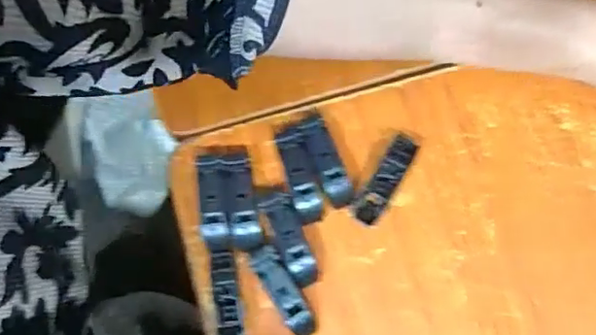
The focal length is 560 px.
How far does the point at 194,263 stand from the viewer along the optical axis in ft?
1.059

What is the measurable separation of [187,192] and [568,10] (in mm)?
232

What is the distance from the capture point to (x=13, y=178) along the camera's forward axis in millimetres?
299

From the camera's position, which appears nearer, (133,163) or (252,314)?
(252,314)

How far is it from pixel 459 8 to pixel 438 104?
0.217ft

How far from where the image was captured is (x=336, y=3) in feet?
0.950

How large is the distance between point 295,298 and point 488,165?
139 mm

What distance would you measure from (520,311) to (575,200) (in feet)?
0.239

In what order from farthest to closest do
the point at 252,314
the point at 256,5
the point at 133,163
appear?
the point at 133,163, the point at 252,314, the point at 256,5

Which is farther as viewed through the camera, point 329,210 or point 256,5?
point 329,210

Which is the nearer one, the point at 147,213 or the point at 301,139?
the point at 301,139

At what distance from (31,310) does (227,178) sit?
0.417 feet

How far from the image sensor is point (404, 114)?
1.122 feet

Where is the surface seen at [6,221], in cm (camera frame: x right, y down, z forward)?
(-15.3, 2.9, 28.7)

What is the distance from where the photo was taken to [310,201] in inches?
12.66

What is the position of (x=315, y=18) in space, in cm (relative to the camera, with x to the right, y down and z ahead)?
(0.9, -7.8, 29.2)

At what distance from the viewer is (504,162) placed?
33.9 centimetres

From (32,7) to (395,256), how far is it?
0.226 meters

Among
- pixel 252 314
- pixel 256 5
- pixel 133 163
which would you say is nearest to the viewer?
pixel 256 5

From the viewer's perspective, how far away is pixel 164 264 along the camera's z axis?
0.513 meters

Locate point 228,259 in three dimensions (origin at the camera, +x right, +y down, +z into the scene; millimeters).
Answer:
(-40, 52, 318)

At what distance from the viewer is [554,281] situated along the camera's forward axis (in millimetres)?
323

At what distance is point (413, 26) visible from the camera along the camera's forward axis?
11.81 inches
